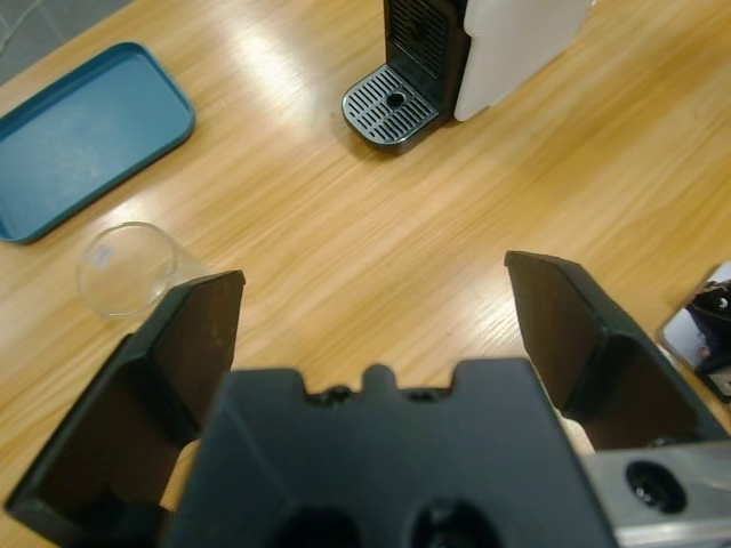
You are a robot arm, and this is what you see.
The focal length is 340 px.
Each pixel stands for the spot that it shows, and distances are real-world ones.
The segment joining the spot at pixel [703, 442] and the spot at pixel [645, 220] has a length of 358mm.
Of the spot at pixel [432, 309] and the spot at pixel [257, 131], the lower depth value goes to the spot at pixel [432, 309].
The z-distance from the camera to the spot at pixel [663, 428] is 63mm.
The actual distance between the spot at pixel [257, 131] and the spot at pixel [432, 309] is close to 264mm.
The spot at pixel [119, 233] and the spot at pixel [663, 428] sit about 318mm from each other.
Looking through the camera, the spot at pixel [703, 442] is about 55mm away.
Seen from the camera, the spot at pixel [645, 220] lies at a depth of 327mm.
